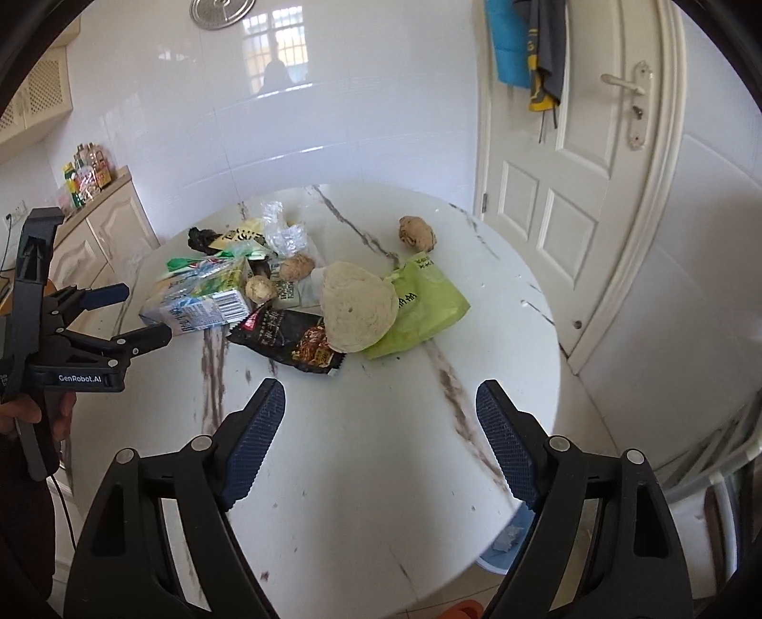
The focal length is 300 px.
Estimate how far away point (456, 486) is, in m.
0.14
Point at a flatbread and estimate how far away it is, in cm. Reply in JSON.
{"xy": [357, 310], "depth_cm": 19.0}
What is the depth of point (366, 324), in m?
0.19
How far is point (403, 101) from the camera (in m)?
1.06
